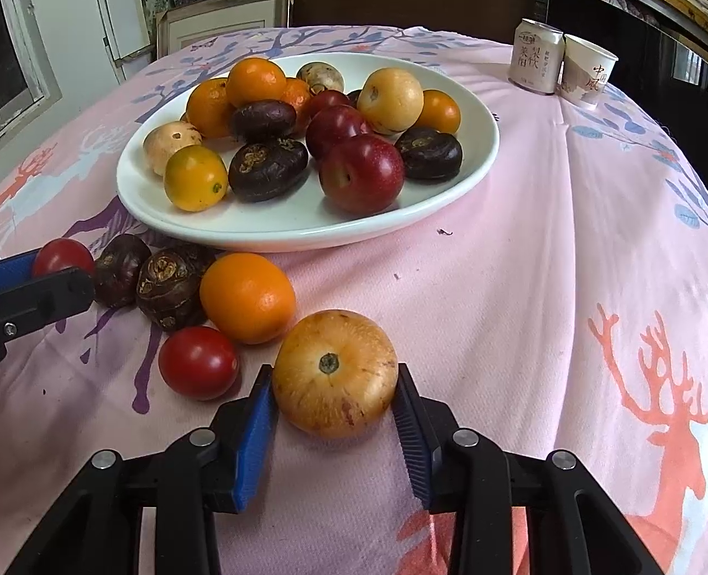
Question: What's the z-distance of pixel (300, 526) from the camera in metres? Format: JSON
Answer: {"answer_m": 0.093}

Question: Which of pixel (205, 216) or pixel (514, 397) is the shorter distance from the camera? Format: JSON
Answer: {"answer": "pixel (514, 397)"}

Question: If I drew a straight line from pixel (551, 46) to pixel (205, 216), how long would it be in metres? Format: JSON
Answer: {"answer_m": 0.409}

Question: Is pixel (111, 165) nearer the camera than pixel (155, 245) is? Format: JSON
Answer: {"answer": false}

